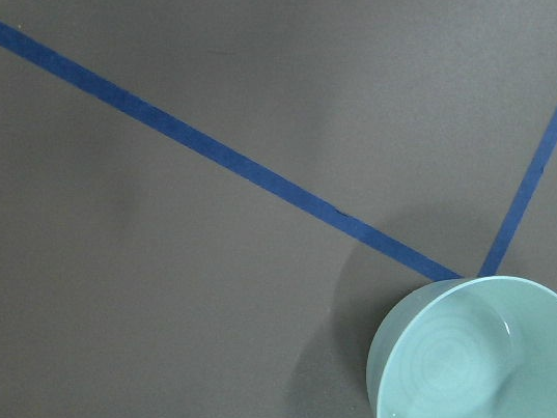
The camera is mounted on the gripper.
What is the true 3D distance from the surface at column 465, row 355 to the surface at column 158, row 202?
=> 0.186m.
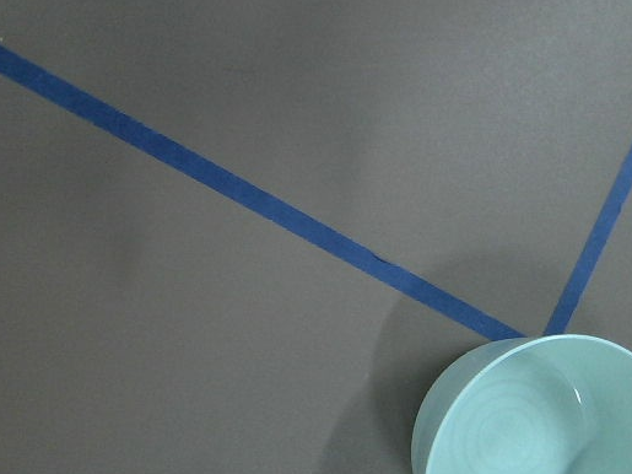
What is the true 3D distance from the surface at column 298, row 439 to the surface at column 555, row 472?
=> 0.124m.
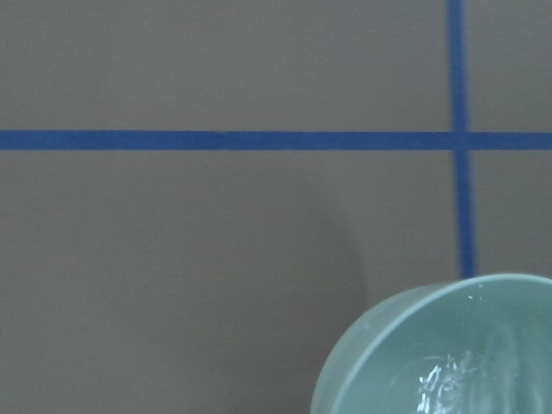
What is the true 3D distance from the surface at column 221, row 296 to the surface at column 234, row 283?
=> 0.010m.
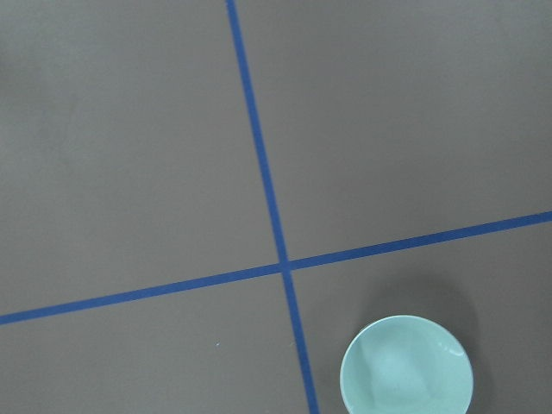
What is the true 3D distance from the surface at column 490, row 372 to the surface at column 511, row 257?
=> 0.117m.
